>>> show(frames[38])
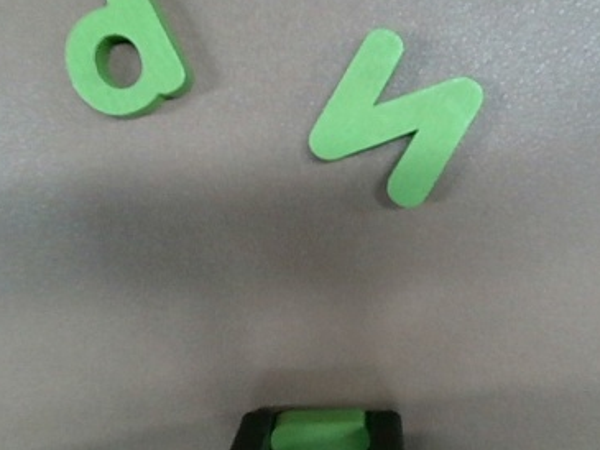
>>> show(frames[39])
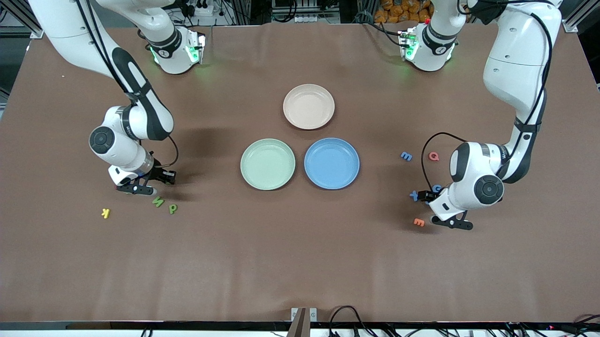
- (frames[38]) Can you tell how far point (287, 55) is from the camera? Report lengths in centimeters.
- 14.6cm
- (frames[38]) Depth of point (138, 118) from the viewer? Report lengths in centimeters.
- 15.3cm
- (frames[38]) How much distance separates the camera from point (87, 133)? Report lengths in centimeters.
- 15.5cm
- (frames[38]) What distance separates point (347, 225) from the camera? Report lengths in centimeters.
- 14.9cm
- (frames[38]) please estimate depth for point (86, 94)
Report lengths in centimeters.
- 14.7cm
